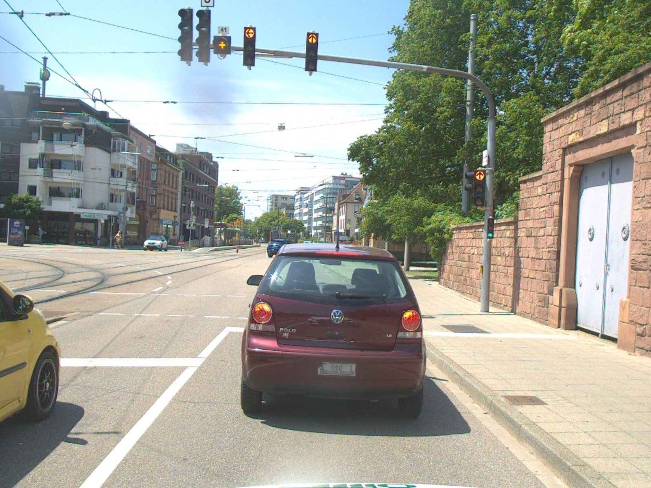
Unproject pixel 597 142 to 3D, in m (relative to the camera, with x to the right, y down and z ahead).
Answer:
(4.57, -1.62, 11.02)

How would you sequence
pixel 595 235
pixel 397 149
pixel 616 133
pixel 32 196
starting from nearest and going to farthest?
pixel 616 133 → pixel 595 235 → pixel 397 149 → pixel 32 196

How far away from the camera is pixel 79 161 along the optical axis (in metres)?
70.4

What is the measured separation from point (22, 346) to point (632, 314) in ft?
26.3

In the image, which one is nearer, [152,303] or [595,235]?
[595,235]

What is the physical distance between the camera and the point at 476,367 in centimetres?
778

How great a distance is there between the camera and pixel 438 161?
28.7 meters

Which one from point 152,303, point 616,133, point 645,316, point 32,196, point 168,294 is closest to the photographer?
point 645,316

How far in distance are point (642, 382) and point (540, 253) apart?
21.5 feet

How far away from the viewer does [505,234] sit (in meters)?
16.0

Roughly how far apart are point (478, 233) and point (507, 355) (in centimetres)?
1027

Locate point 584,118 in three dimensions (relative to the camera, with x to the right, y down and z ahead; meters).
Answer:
(4.49, -2.07, 11.31)

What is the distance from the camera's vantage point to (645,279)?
9.08 metres

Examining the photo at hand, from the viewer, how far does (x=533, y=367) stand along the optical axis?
7792mm

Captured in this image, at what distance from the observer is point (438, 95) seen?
78.2 ft

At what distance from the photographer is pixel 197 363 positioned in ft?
25.9

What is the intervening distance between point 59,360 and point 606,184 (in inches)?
359

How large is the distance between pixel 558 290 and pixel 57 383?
9.41 meters

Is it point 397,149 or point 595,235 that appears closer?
point 595,235

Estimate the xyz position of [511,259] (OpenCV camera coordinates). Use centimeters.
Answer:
(441, 34, 1551)

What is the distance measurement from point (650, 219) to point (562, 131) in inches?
149

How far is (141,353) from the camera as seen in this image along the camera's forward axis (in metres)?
8.48

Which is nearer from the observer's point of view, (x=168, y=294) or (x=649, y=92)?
(x=649, y=92)
